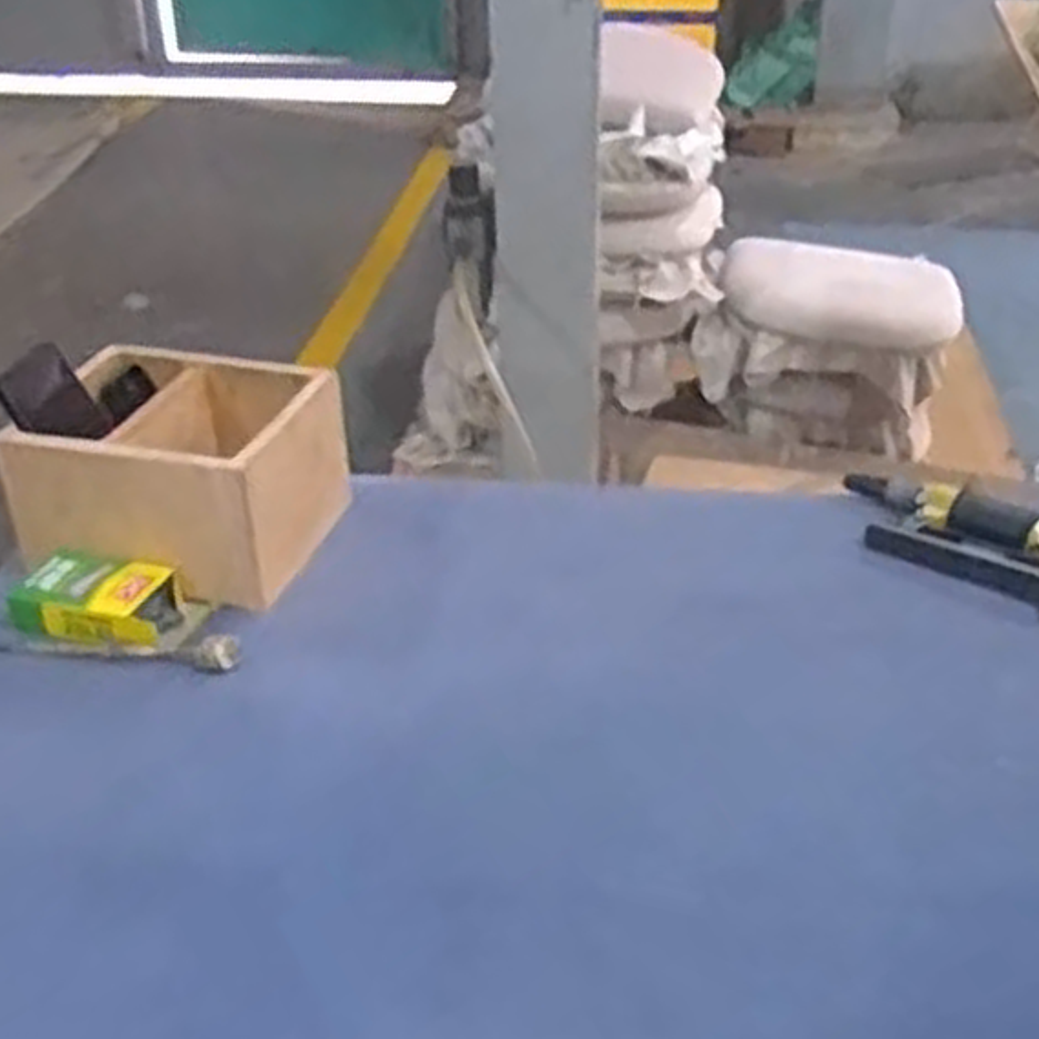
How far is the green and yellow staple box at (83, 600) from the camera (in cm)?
107.8
